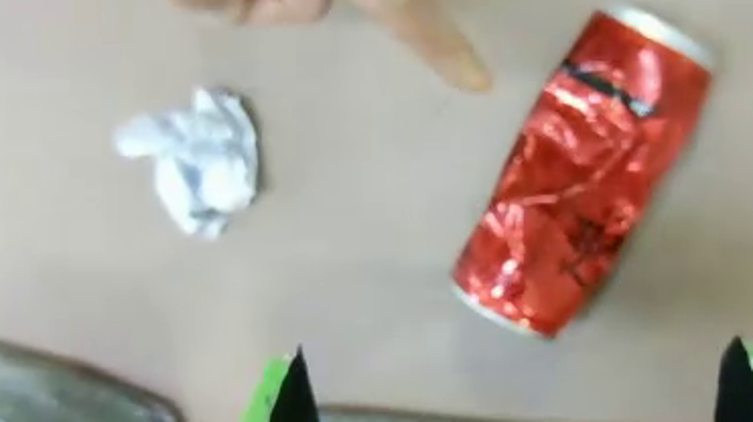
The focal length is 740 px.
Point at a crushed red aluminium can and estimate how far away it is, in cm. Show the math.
Location: (609, 124)
Edges: (492, 318), (669, 27)
Size in the image = sqrt((669 - 492)^2 + (318 - 27)^2) = 341 px
Real size: about 12.4 cm
Distance = focal length * real size / size in the image = 740 * 12.4 / 341 = 26.9 cm
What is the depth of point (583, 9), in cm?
30.1
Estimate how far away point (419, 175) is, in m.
0.32
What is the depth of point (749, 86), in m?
0.28
